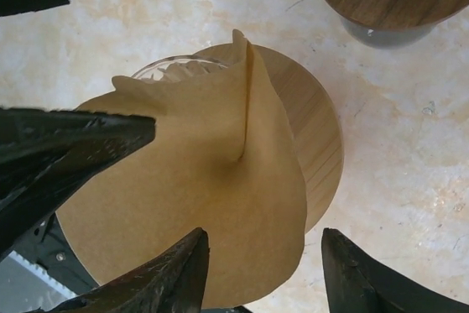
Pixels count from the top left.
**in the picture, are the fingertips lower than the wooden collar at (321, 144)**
Yes

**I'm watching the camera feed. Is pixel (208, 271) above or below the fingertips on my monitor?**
Below

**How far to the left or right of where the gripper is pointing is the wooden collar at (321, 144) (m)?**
0.028 m right

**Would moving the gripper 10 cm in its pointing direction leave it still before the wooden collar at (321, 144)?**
No

